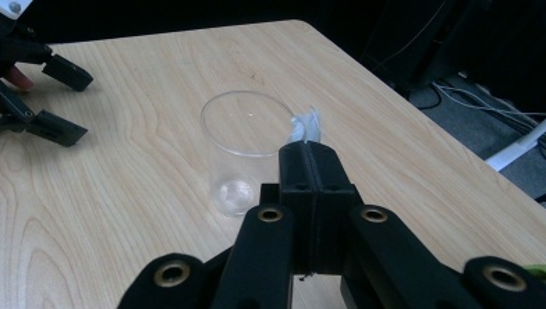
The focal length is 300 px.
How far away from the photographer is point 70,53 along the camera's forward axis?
0.380 meters

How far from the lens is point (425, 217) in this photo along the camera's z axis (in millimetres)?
312

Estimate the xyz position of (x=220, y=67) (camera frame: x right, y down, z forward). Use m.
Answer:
(-0.073, -0.122, 0.425)

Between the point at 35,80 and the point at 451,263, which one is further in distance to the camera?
the point at 35,80

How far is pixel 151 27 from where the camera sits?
3.997 ft

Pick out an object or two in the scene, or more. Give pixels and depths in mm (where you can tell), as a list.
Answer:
- clear glass (248,151)
- small whitish scrap (307,127): 144 mm

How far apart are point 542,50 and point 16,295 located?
83.15 inches

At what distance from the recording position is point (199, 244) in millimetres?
246

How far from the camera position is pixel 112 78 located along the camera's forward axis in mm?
364

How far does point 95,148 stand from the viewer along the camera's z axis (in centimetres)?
29.0

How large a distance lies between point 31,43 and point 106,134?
11.1cm

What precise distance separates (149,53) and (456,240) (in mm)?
434

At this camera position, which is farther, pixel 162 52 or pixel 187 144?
pixel 162 52

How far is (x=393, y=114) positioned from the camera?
0.428 metres

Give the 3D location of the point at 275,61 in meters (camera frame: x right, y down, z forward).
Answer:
(0.003, -0.142, 0.465)

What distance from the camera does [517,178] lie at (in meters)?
1.350

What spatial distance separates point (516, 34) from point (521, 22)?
0.055 metres

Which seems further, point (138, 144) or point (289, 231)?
point (138, 144)
